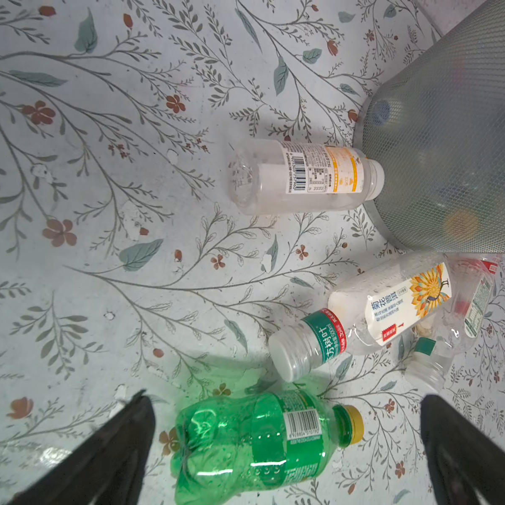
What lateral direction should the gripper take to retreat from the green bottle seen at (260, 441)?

Right.

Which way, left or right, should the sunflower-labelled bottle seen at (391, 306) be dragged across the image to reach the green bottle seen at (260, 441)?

Left.

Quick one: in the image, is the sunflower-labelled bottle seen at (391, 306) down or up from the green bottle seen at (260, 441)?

Up.

